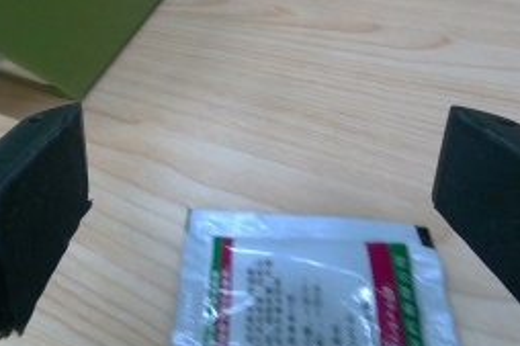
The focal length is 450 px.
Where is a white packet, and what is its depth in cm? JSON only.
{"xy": [306, 285], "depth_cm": 13.7}
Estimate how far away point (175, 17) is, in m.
0.247
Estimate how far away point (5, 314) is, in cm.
6.6
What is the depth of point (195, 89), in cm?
20.9
